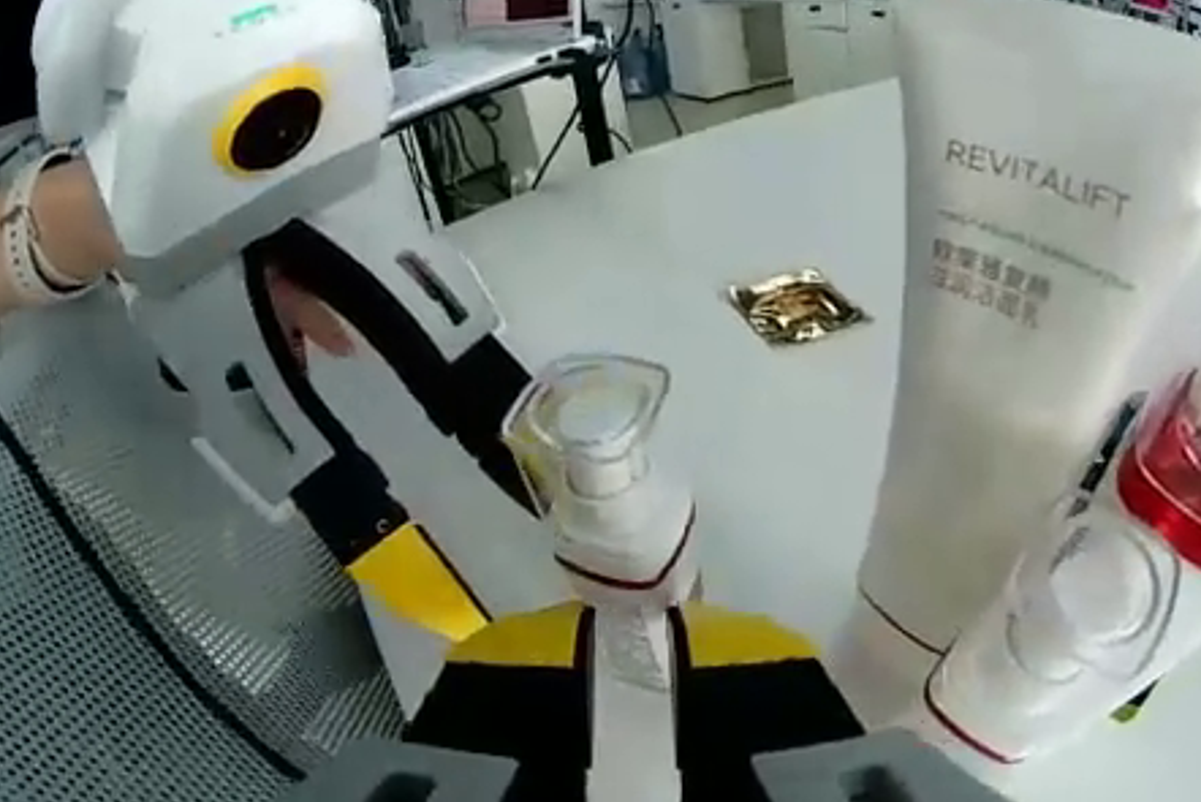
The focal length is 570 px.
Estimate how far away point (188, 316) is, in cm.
10.9
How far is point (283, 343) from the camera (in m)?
0.125
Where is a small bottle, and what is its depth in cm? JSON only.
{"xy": [577, 430], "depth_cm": 10.2}
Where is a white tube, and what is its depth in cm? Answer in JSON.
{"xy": [1071, 131], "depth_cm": 6.0}
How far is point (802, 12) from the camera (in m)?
2.581
